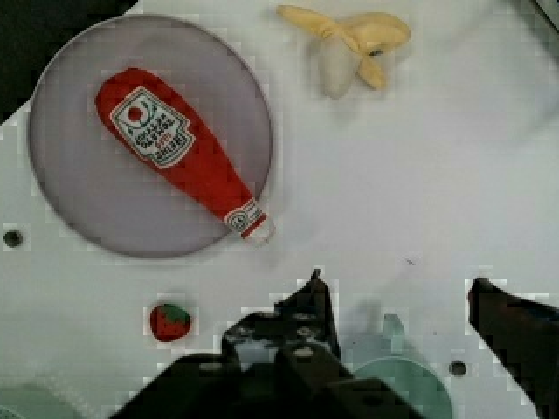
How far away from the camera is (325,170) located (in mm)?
550

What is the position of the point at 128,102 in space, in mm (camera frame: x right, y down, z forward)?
(-139, -99, 504)

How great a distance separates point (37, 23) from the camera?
112.2cm

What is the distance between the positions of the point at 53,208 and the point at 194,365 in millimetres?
484

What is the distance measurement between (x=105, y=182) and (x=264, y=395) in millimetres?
484

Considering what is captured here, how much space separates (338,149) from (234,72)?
5.09 inches

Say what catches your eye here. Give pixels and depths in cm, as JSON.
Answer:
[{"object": "pale mauve plate", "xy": [84, 210], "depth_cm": 55.1}, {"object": "ketchup", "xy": [182, 157], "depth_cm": 50.6}, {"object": "white table", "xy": [453, 175], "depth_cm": 54.9}]

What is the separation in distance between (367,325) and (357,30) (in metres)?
0.29

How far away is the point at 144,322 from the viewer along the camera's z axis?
1.841 ft

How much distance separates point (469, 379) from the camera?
0.54 meters

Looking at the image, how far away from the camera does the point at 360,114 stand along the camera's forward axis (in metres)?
0.55

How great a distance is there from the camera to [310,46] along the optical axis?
1.785ft

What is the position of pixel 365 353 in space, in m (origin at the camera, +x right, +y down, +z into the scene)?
(0.086, 0.143, 0.536)

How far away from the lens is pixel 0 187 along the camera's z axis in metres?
0.56

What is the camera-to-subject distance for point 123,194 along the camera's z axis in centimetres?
55.3
